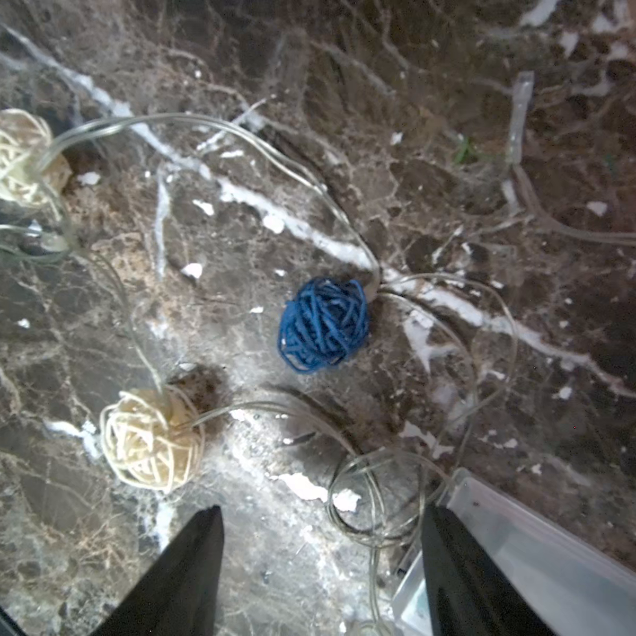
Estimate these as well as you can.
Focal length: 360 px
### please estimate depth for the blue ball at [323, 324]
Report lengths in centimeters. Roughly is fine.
Looks like 11 centimeters.

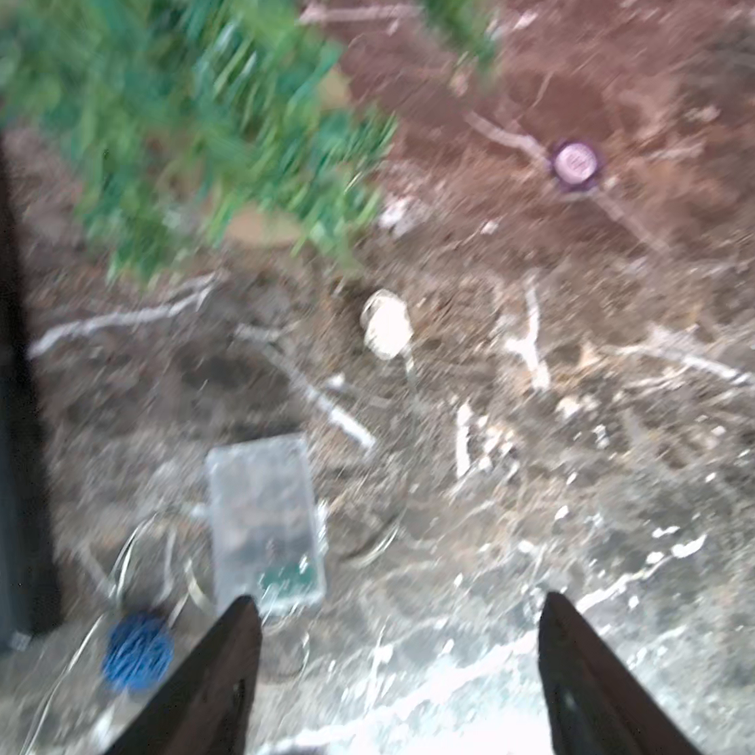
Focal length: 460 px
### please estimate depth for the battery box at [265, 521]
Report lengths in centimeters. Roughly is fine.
Looks like 23 centimeters.

